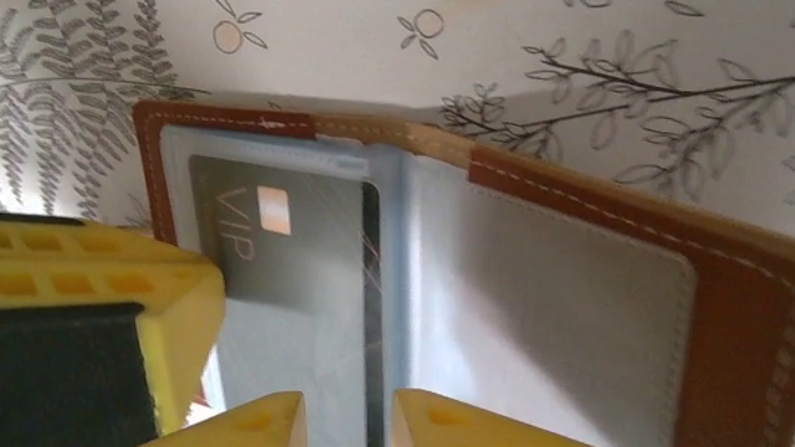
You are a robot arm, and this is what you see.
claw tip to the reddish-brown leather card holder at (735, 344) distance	5.8 centimeters
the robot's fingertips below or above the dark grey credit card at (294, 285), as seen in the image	below
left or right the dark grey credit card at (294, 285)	left
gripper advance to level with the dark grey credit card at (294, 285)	4.7 centimeters
